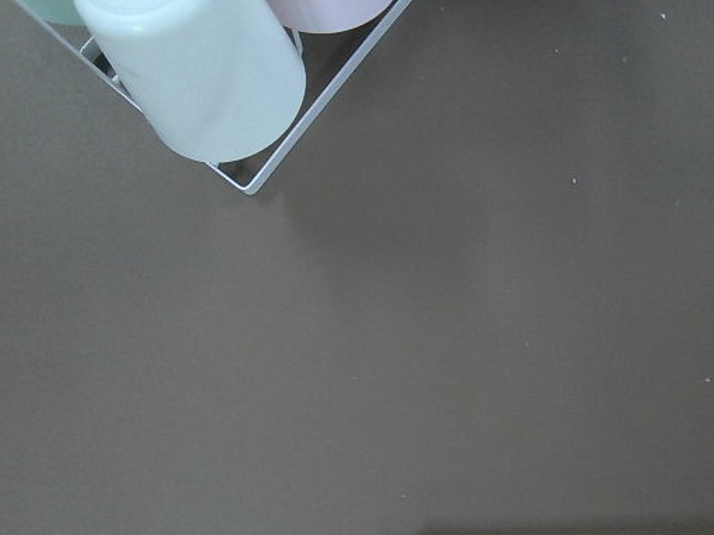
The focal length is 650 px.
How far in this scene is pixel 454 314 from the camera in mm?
373

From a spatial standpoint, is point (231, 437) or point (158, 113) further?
point (231, 437)

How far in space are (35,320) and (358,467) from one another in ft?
0.694

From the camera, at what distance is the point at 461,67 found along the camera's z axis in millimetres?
387

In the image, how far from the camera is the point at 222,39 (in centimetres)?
24.8

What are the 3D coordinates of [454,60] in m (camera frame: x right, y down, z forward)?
(0.058, -0.123, 0.388)

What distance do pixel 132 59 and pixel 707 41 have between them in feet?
1.053

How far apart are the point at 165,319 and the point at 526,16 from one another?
280 mm

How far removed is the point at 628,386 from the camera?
0.358 meters

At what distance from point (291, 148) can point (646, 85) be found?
0.697 feet

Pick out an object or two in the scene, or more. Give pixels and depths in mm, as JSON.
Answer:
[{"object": "cup rack", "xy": [249, 187], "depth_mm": 384}]

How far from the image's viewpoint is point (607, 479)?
35.4 cm

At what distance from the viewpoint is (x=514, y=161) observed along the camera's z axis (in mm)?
378

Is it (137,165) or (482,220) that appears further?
(137,165)

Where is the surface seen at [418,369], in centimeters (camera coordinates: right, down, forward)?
(3.5, 5.9, 37.1)

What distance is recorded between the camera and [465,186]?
1.246 feet

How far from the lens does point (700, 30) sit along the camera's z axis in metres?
0.375
